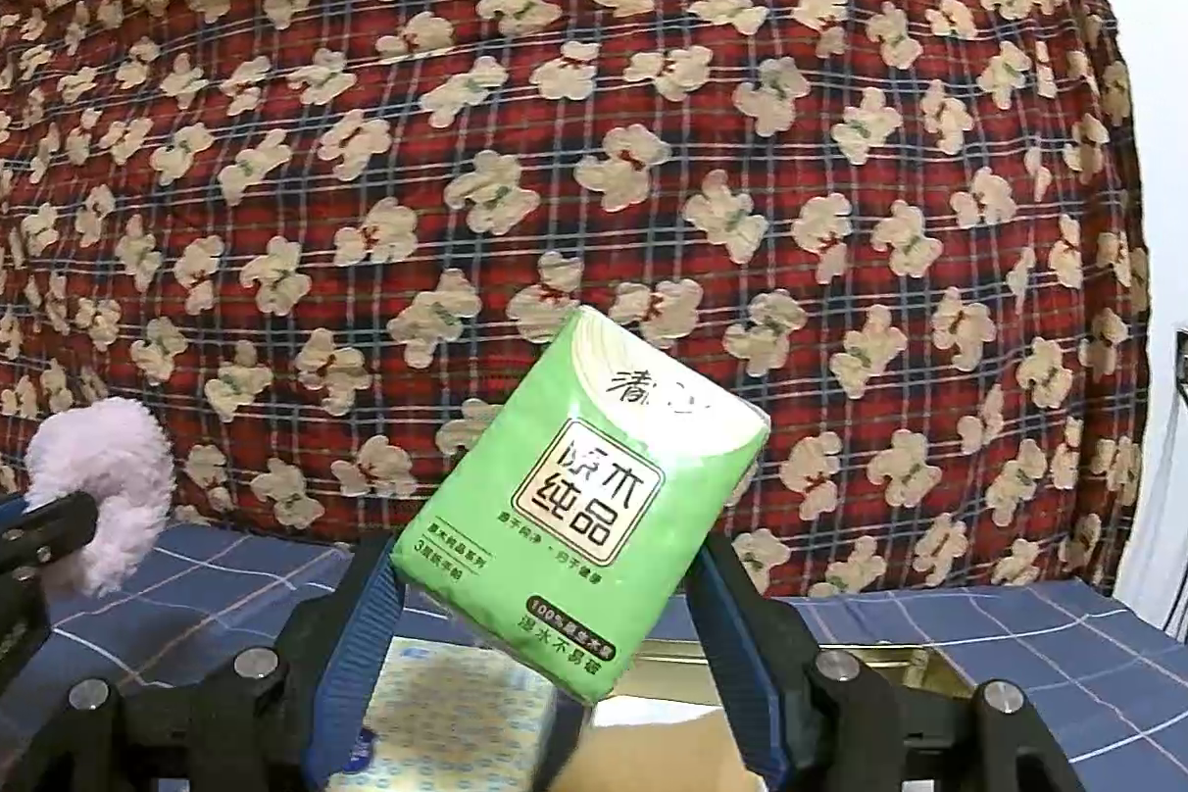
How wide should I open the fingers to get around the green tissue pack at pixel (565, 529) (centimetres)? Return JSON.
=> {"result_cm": 4.6}
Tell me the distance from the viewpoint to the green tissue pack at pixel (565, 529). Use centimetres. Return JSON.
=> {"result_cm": 10.6}
